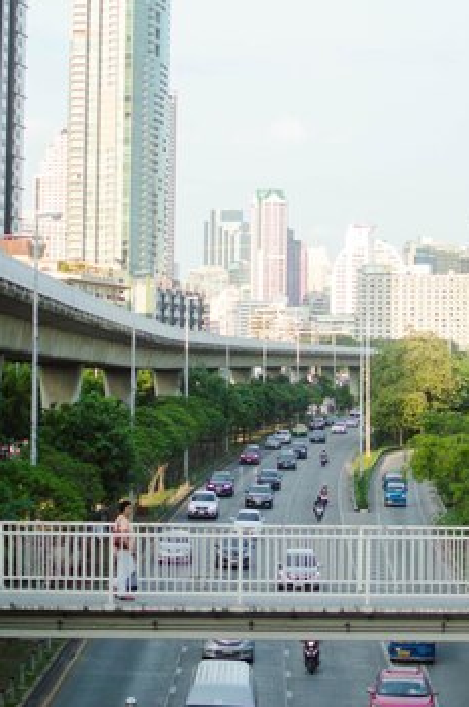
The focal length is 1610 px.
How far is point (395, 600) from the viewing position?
23.4m

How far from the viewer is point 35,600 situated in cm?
2323

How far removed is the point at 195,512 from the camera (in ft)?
237

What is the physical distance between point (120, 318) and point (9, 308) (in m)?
25.8

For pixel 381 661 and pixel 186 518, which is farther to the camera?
pixel 186 518

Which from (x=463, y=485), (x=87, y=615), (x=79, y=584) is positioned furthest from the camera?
(x=463, y=485)

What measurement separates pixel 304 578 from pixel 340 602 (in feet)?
3.21

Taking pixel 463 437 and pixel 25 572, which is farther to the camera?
pixel 463 437

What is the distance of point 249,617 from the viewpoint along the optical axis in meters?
23.3

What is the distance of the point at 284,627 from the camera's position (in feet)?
76.5

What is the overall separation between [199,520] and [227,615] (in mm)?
49811

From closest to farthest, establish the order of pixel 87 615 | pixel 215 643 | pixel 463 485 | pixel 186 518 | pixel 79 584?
pixel 87 615 < pixel 79 584 < pixel 215 643 < pixel 463 485 < pixel 186 518

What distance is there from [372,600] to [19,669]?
18.0 metres

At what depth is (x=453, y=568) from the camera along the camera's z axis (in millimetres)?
27752

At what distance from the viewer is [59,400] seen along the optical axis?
76324mm

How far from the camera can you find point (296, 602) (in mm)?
23282

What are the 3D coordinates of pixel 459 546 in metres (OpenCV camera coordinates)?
(3.50, 3.00, 25.09)

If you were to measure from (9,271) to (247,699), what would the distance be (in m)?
18.5

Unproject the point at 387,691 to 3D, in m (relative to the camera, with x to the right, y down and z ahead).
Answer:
(3.35, 7.40, 35.60)

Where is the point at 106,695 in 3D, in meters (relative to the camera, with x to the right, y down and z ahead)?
(-3.00, 8.03, 38.41)

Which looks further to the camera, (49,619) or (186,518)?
(186,518)

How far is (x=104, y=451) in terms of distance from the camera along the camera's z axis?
62.5 meters

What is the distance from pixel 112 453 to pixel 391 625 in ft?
130
